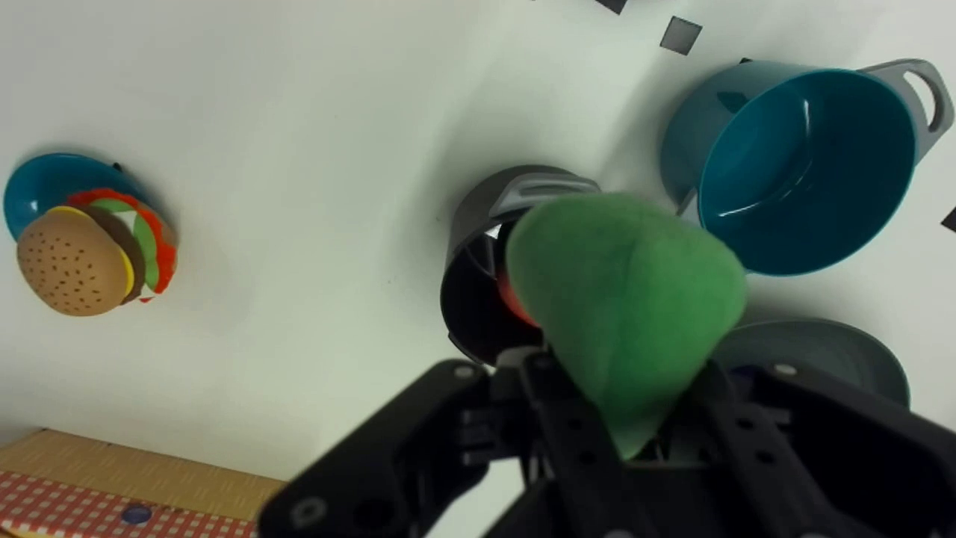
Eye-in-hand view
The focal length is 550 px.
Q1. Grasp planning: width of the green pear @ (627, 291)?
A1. 5cm

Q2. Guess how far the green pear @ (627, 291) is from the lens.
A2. 12cm

